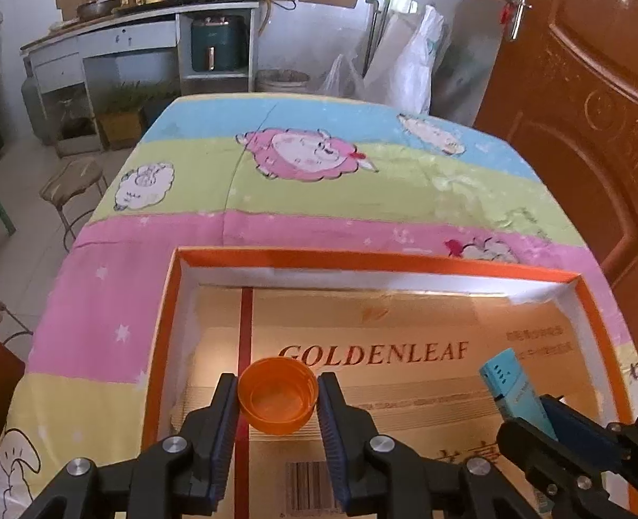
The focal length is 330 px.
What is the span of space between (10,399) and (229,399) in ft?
0.486

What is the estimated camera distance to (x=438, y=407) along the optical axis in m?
0.149

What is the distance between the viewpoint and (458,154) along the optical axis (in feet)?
1.215

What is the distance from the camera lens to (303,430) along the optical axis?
133mm

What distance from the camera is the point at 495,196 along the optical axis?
0.319 m

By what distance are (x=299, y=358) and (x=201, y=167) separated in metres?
0.196

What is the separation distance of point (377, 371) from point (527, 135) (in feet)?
2.702

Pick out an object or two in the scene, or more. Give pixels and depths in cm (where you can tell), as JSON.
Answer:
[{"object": "brown door", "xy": [609, 114]}, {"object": "orange-rimmed box", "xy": [377, 263], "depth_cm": 17.8}, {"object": "lighter", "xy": [512, 386], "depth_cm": 11.9}, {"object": "orange bottle cap", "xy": [277, 395], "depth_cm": 11.6}, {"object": "cartoon sheep cloth", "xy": [309, 183], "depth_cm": 26.8}]

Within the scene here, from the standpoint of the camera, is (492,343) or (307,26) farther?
(307,26)

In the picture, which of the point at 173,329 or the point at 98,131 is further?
the point at 98,131

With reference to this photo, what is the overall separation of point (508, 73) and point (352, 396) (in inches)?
38.15

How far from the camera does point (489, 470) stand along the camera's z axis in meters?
0.061

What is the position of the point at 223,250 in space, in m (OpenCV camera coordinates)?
(-0.048, -0.005, 0.160)

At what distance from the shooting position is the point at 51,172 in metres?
1.276

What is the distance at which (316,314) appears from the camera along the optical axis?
17.8cm

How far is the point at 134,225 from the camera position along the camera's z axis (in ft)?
0.678

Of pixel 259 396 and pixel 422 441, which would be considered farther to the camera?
pixel 422 441

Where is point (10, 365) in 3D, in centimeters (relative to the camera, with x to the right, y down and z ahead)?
(-18.5, 5.8, 12.0)
